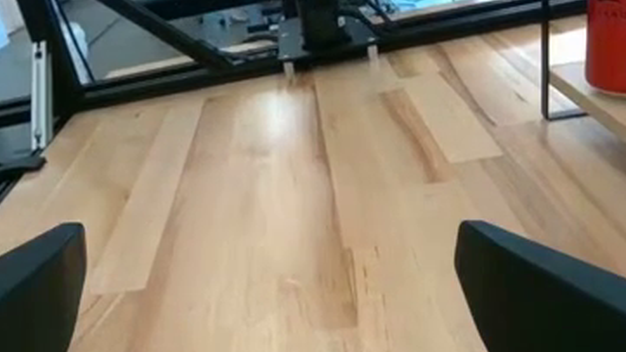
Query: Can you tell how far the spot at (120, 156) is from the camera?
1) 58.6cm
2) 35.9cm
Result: 1
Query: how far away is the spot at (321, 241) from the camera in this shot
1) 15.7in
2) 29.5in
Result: 1
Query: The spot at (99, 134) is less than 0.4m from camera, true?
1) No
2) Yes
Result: 1
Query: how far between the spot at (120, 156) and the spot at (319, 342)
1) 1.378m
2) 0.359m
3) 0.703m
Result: 2
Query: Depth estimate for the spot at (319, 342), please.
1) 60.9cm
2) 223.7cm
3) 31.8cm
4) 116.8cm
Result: 3
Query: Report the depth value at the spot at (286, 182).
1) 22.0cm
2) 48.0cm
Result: 2
